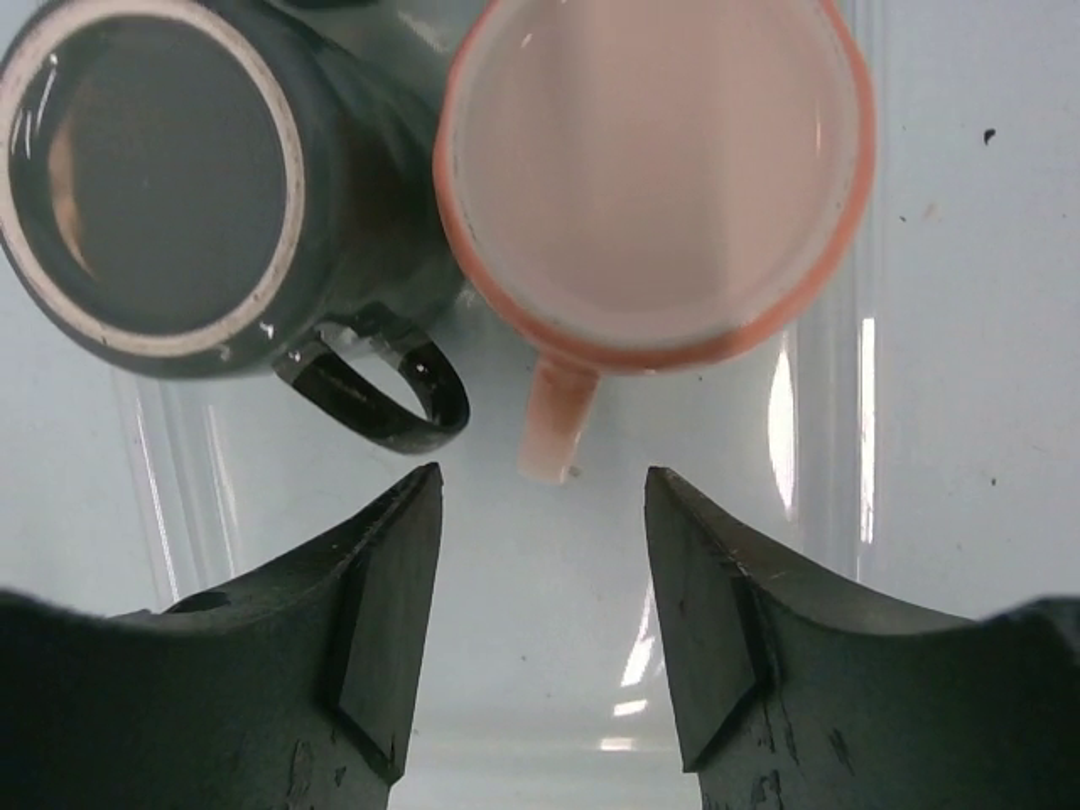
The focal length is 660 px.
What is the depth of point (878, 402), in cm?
20.4
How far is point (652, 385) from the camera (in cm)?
21.3
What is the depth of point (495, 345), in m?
0.218
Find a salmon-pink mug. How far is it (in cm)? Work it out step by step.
Pixel: (653, 167)
Opposite edges: (451, 241), (849, 241)
Size in pixels = 849 - 451 = 398 px
True size ≈ 7.2 cm
Depth = focal length · true size / size in pixels = 660 · 7.2 / 398 = 11.9 cm
